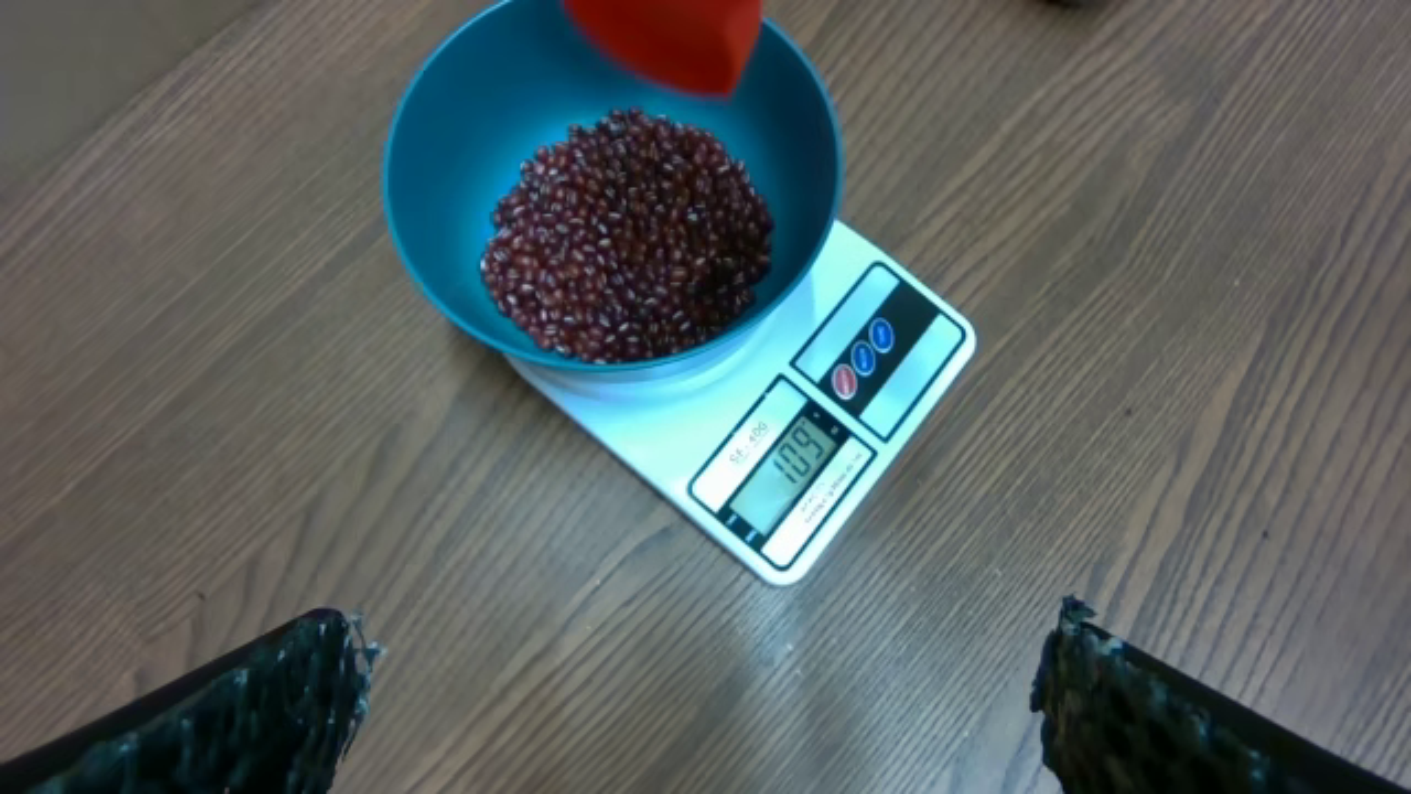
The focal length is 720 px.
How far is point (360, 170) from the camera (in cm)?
37.6
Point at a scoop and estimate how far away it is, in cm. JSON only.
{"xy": [677, 40], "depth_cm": 21.7}
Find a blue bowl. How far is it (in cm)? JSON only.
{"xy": [516, 80], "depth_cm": 30.2}
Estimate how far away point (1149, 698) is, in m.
0.075
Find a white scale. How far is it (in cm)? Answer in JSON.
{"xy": [761, 428], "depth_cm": 31.2}
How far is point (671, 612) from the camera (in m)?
0.310
